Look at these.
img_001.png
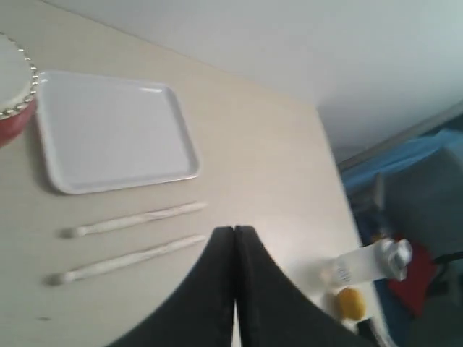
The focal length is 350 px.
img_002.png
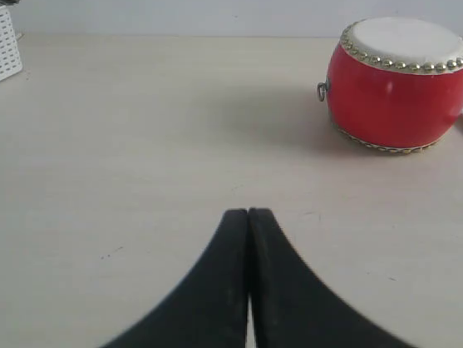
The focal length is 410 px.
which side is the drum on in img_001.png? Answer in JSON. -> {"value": "left"}
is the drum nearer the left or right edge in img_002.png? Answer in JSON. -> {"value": "right"}
